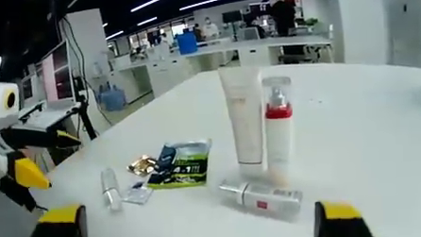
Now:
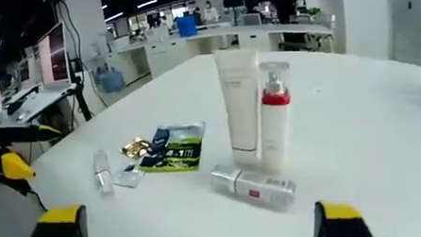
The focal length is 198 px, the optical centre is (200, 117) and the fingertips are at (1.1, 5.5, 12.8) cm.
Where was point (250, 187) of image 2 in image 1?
[257, 198]
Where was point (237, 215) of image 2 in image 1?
[244, 227]
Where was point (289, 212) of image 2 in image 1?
[296, 222]
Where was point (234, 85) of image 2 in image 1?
[239, 102]
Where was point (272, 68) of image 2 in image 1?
[274, 83]
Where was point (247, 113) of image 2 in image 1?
[252, 128]
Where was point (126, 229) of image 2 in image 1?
out of view
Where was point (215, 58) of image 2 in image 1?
[220, 76]
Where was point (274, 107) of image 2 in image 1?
[277, 120]
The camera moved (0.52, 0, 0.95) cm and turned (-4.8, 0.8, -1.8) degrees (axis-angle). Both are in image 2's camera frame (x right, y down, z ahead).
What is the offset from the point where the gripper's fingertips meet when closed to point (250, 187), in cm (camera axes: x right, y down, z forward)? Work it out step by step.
Same point in image 1: (257, 198)
Lens distortion: too large to triangulate
Depth ≈ 24.6 cm
Right of the camera ≈ 6.6 cm
Down from the camera ≈ 9.2 cm
From the fingertips = (right, down, depth) - fingertips = (6.6, 9.2, 24.6) - (1.1, 5.5, 12.8) = (5.5, 3.7, 11.8) cm
Between the fingers? no
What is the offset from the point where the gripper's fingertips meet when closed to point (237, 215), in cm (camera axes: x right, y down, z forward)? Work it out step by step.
Same point in image 1: (244, 227)
Lens distortion: too large to triangulate
Depth ≈ 23.6 cm
Right of the camera ≈ 4.9 cm
Down from the camera ≈ 12.9 cm
From the fingertips = (right, down, depth) - fingertips = (4.9, 12.9, 23.6) - (1.1, 5.5, 12.8) = (3.8, 7.4, 10.8) cm
Between the fingers? no
